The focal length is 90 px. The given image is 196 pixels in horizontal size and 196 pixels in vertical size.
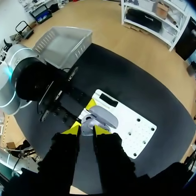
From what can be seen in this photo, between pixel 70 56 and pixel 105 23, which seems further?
pixel 105 23

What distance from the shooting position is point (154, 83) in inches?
12.47

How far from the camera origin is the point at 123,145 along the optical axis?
286mm

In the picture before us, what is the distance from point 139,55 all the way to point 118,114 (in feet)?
4.110

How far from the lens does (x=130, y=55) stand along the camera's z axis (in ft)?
3.760

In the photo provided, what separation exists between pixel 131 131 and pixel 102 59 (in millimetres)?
326

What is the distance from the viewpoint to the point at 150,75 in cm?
32.5

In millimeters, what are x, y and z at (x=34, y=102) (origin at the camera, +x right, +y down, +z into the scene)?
(-335, 28, 366)

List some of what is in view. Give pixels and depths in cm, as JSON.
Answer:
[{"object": "case", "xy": [103, 115], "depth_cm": 11.9}]

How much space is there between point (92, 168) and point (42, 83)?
38.1cm

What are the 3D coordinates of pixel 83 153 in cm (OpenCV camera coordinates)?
(-5.6, 23.1, 30.2)

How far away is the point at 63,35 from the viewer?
1.376 ft

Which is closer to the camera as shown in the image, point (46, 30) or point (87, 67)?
point (87, 67)

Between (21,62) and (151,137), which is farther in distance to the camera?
(151,137)

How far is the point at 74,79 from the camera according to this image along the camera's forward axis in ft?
1.182

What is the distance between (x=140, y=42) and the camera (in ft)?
3.817

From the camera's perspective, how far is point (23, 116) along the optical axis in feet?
1.202

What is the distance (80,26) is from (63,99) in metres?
1.876
